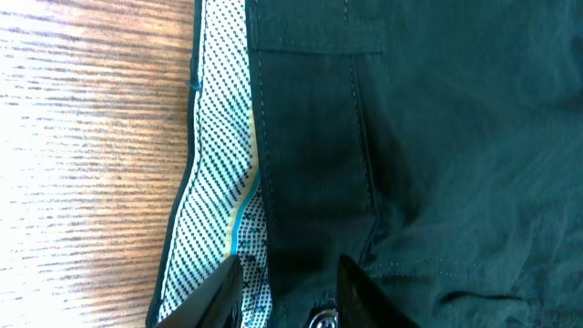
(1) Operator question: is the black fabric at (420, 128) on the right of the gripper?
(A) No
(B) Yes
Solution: (B)
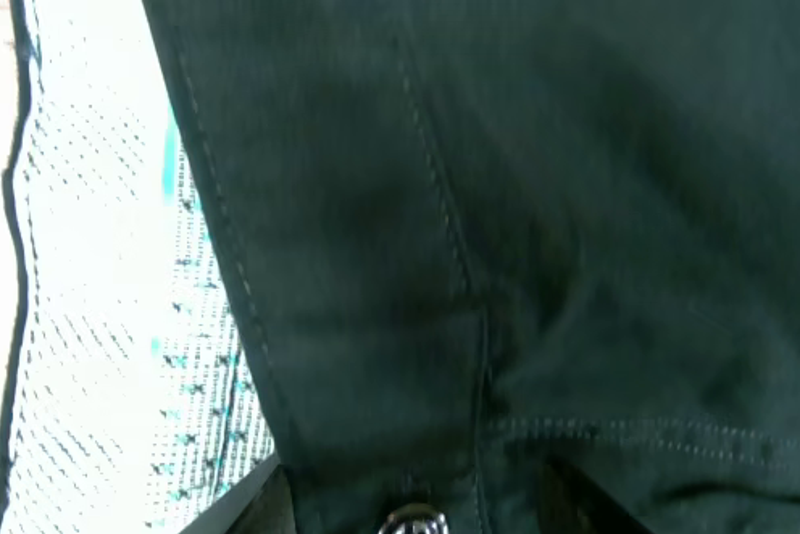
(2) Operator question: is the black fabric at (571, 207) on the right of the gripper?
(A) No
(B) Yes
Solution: (B)
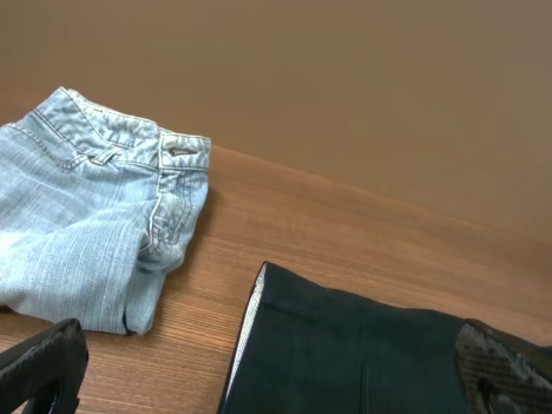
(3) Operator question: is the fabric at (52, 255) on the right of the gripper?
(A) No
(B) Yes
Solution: (A)
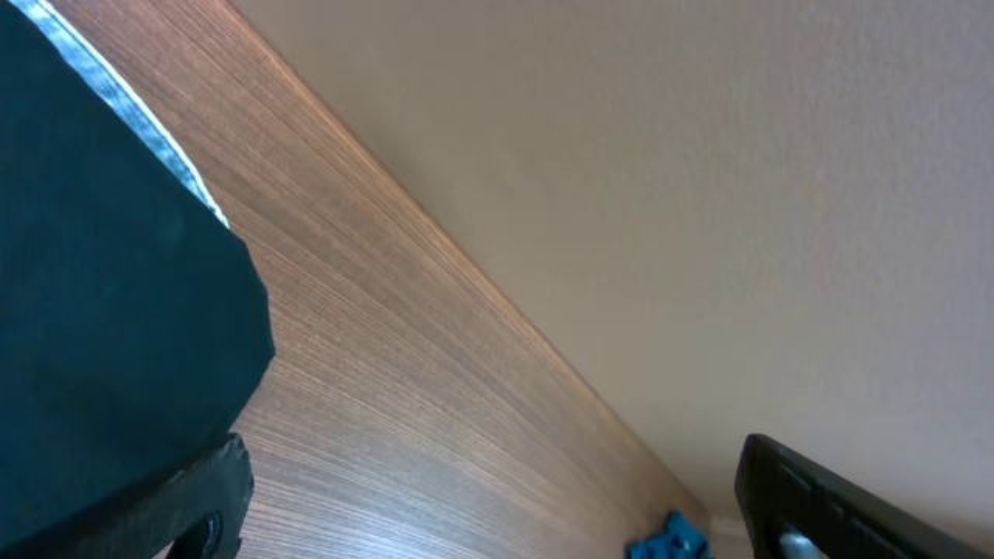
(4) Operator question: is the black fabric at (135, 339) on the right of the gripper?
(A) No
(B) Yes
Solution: (A)
